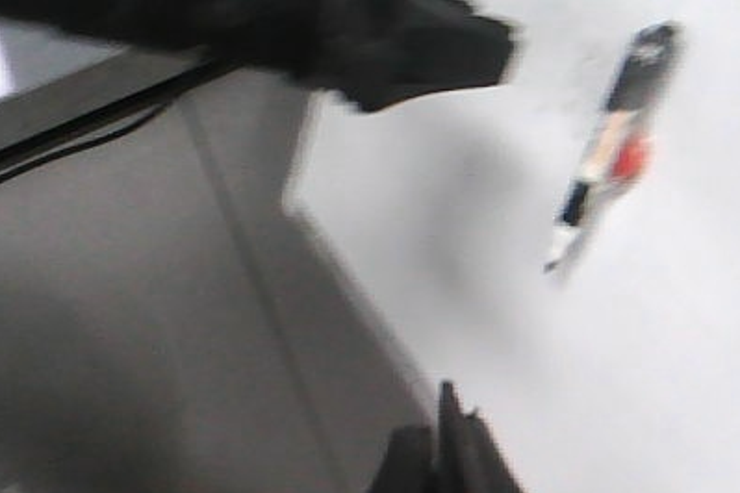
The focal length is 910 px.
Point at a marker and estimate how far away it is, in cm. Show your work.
Location: (616, 149)
Endpoints: (590, 139), (646, 163)
Apparent size = sqrt((646 - 590)^2 + (163 - 139)^2) = 61 px
Actual size ≈ 3.2 cm
Distance = focal length * actual size / apparent size = 910 * 3.2 / 61 = 47.7 cm
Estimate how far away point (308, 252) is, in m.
0.98
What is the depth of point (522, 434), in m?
0.57
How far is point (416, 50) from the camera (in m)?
0.39
